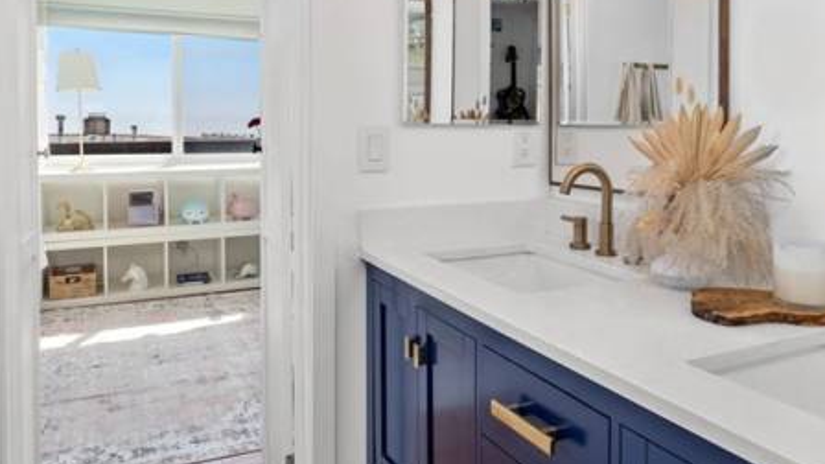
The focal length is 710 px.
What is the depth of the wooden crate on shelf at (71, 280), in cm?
468.0
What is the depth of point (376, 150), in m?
1.93
